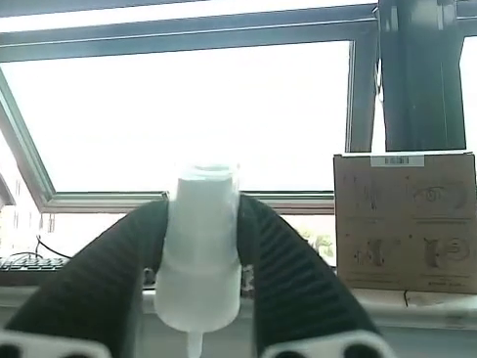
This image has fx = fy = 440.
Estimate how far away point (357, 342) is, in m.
0.075
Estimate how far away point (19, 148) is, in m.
1.135
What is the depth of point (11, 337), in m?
0.070
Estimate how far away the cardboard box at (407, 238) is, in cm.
60.2
